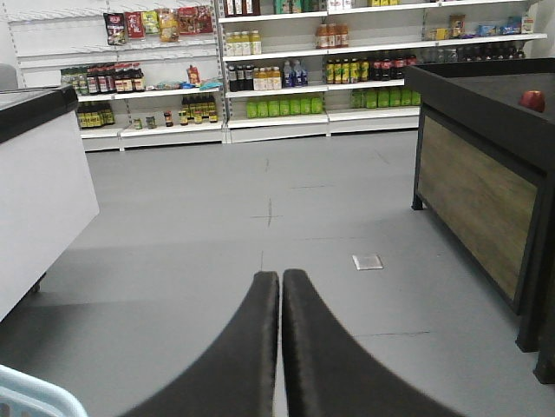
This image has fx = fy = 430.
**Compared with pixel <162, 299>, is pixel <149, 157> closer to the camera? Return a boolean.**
false

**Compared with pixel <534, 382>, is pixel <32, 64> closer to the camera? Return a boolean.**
false

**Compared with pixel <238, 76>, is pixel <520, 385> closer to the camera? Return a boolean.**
true

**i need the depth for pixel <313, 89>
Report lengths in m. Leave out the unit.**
3.75

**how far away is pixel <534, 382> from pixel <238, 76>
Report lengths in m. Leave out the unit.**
3.20

